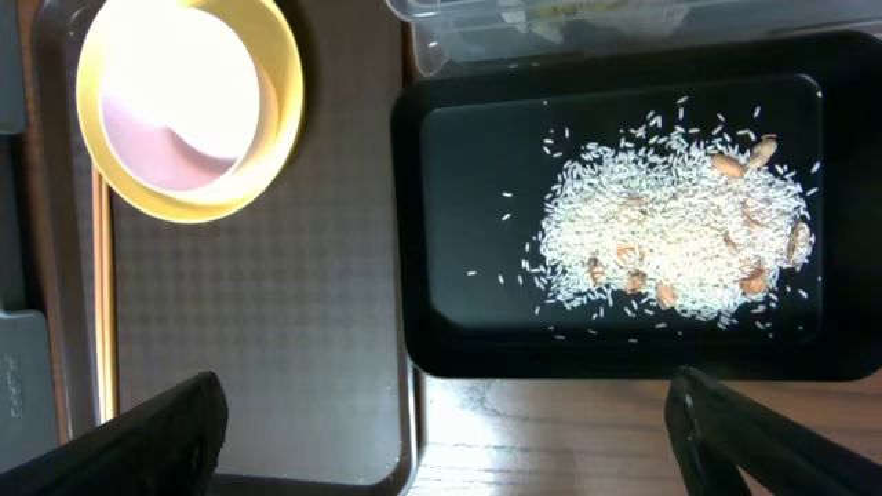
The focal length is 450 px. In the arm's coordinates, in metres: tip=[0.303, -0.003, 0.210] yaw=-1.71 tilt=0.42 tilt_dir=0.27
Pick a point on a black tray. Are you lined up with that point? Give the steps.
Black tray: pixel (473, 123)
Going straight down, the gripper lands at: (492, 282)
Gap right in the picture ~ -0.014 m
Gap up in the picture ~ 0.109 m
Picture right, in the arm's axes = (cos(yaw), sin(yaw)) = (cos(-1.71), sin(-1.71)) = (-0.139, -0.990)
Picture up, in the arm's axes = (-sin(yaw), cos(yaw)) = (0.990, -0.139)
Move = gap right * picture right + gap up * picture up = -0.014 * (-0.139, -0.990) + 0.109 * (0.990, -0.139) = (0.110, -0.001) m
New position = tip + move = (0.303, -0.003) + (0.110, -0.001) = (0.413, -0.004) m
Distance to move = sqrt(0.110**2 + (-0.001)**2) = 0.110 m
Lined up (within 0.02 m)? 0.110 >= 0.02, so no
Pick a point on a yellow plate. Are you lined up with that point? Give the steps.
Yellow plate: pixel (268, 22)
Going straight down, the gripper lands at: (492, 282)
Gap right in the picture ~ -0.158 m
Gap up in the picture ~ 0.180 m
Picture right, in the arm's axes = (cos(yaw), sin(yaw)) = (cos(-1.71), sin(-1.71)) = (-0.139, -0.990)
Picture up, in the arm's axes = (-sin(yaw), cos(yaw)) = (0.990, -0.139)
Move = gap right * picture right + gap up * picture up = -0.158 * (-0.139, -0.990) + 0.180 * (0.990, -0.139) = (0.200, 0.131) m
New position = tip + move = (0.303, -0.003) + (0.200, 0.131) = (0.503, 0.128) m
Distance to move = sqrt(0.200**2 + 0.131**2) = 0.239 m
Lined up (within 0.02 m)? 0.239 >= 0.02, so no
